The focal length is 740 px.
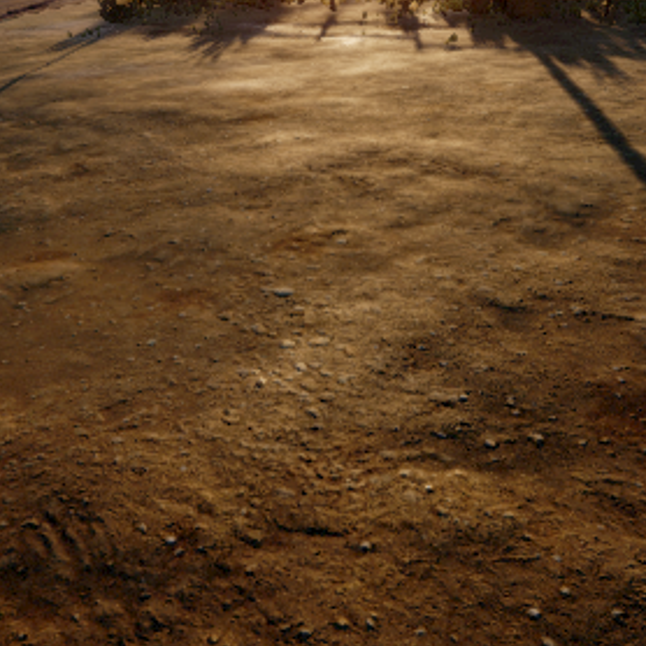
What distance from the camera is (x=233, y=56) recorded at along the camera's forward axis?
16.3m

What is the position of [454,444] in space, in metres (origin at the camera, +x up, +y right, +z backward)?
(-0.78, 0.81, -4.95)

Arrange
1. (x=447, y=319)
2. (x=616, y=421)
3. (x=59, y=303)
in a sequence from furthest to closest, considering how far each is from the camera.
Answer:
(x=59, y=303) > (x=447, y=319) > (x=616, y=421)

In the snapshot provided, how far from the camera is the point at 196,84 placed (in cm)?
1427

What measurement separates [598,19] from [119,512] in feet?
61.2

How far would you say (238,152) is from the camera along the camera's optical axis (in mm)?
10577

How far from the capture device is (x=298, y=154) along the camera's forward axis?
10248mm

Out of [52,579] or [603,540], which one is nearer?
[52,579]

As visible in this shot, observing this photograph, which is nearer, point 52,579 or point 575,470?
point 52,579

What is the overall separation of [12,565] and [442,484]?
100 inches

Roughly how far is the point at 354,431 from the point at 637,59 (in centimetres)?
1264

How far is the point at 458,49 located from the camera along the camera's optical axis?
53.9ft

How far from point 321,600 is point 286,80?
12118 mm

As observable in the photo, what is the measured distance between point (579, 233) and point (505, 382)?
297cm

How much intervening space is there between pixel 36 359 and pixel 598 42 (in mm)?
14568

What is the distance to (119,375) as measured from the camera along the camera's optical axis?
5.68 m

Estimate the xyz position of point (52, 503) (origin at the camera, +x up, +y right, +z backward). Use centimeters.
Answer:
(-110, -167, -436)

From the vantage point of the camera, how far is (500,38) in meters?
17.5

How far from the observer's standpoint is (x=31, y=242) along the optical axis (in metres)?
8.03

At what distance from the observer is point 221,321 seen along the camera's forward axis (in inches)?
252

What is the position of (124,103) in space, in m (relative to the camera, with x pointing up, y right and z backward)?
(3.93, -3.59, -12.94)

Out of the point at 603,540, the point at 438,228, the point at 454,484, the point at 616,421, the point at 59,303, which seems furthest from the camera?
the point at 438,228

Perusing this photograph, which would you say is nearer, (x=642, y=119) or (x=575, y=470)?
(x=575, y=470)
